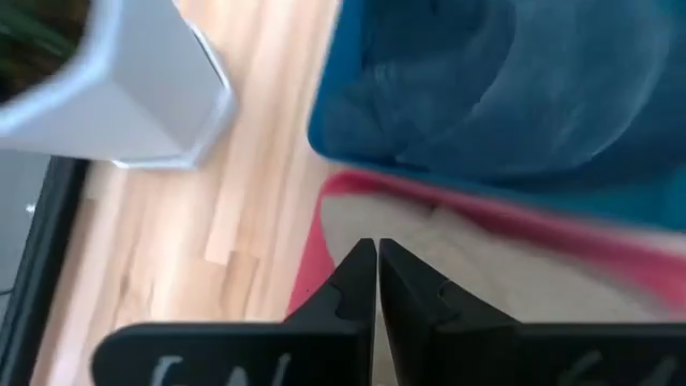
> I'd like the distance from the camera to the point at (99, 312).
30.1cm
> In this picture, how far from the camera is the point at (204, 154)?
29.0cm
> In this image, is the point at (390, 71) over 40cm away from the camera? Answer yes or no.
No
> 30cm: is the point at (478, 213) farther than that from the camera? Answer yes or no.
No
